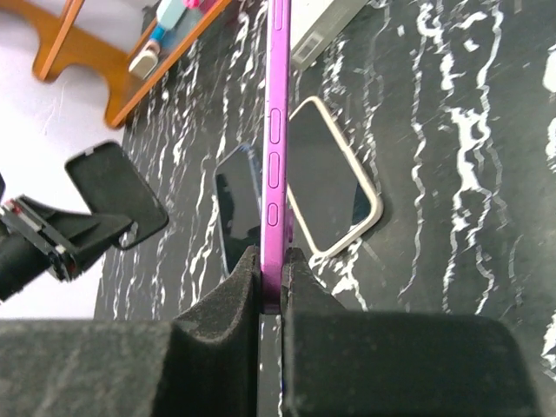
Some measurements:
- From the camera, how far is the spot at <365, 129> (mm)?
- 329 mm
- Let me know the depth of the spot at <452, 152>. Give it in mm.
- 266 mm
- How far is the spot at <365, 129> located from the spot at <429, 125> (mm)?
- 61 mm
